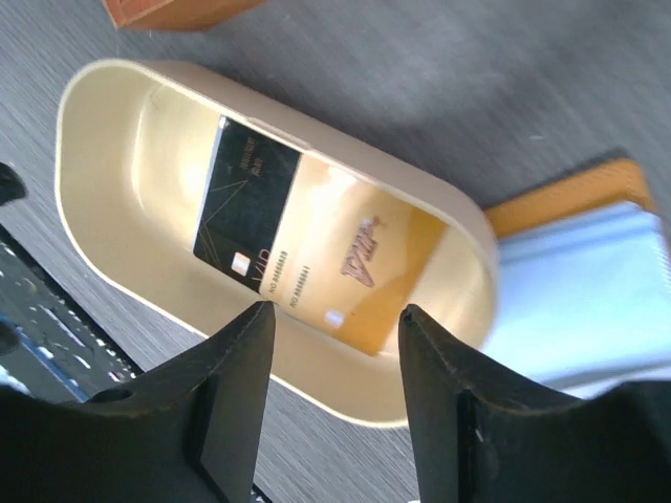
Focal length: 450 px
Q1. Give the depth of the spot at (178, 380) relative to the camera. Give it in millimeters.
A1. 82

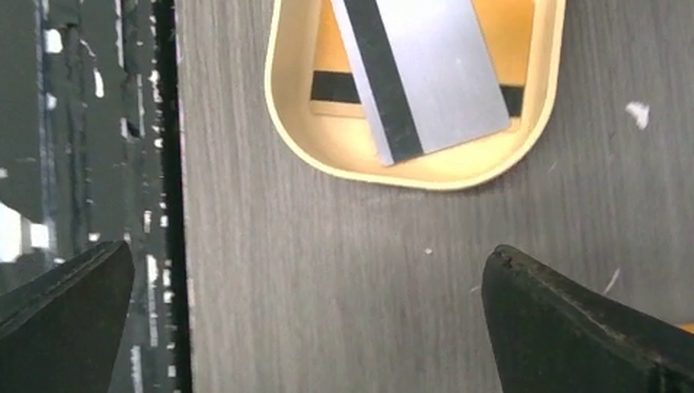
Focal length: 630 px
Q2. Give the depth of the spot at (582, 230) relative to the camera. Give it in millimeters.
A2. 249

